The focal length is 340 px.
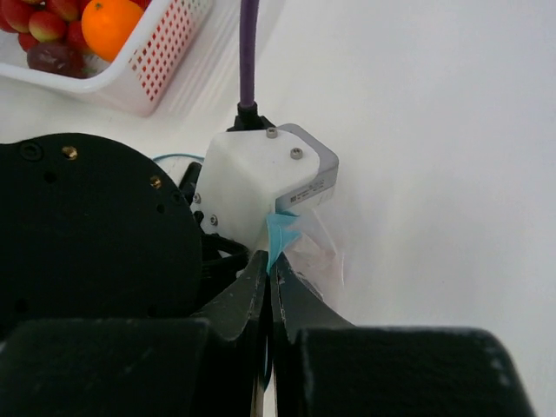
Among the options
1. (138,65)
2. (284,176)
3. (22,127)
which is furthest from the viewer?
(22,127)

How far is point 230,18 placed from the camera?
44.2 centimetres

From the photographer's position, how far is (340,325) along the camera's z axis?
0.240ft

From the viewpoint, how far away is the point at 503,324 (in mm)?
269

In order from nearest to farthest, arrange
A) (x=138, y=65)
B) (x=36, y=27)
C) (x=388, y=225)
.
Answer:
1. (x=388, y=225)
2. (x=138, y=65)
3. (x=36, y=27)

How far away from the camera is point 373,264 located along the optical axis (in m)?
0.304

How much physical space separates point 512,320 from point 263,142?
25.3 centimetres

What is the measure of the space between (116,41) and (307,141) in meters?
0.335

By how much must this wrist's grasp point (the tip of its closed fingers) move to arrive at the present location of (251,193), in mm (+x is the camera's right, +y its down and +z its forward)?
(-8, -28, 1)

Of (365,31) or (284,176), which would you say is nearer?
(284,176)

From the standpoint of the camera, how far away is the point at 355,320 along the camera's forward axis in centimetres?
29.2

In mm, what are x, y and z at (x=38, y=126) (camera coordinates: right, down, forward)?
(-317, -113, 445)

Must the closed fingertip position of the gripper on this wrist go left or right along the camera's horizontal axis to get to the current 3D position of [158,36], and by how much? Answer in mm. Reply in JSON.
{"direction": "left", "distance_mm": 122}

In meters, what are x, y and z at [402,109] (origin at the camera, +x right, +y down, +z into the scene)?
(0.129, -0.105, 0.351)

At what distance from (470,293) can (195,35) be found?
0.428 metres

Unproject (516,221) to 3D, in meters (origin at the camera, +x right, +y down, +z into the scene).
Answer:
(0.208, 0.008, 0.294)

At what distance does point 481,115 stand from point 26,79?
448 mm

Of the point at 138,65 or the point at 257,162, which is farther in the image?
the point at 138,65

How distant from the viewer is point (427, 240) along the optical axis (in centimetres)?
30.3

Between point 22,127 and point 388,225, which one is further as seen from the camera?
point 22,127

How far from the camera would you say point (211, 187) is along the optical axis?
17.0 cm

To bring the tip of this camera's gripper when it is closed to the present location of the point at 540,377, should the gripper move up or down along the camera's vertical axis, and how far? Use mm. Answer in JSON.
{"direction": "down", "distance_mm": 105}

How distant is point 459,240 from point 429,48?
218mm

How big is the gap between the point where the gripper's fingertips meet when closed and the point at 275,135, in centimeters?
5.8

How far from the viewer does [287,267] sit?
12.2cm

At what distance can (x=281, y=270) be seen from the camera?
0.118 meters

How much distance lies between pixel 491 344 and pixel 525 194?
1.094 ft
